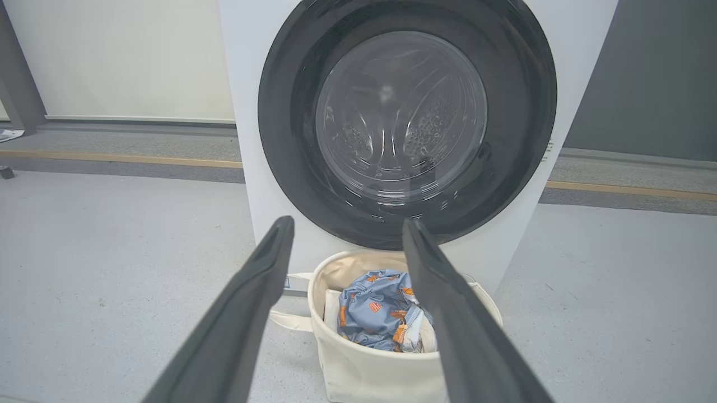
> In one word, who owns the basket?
Unknown
> Okay, how far behind the spot at (x=400, y=118) does the spot at (x=170, y=50) sit? [mm] A rough figure will do.
Roughly 780 mm.
> Tell me whether the spot at (x=300, y=370) is closer to the camera than the spot at (x=122, y=296). (yes/no)
Yes.
> Which is the more distant of the spot at (x=275, y=351) and the spot at (x=131, y=56)?
The spot at (x=131, y=56).
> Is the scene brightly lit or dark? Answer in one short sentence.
The scene is brightly lit.
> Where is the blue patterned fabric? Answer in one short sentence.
It is in the cream-coloured basket.
> depth from camera for the spot at (x=654, y=364)
[mm] A rough figure will do.
Roughly 610 mm.
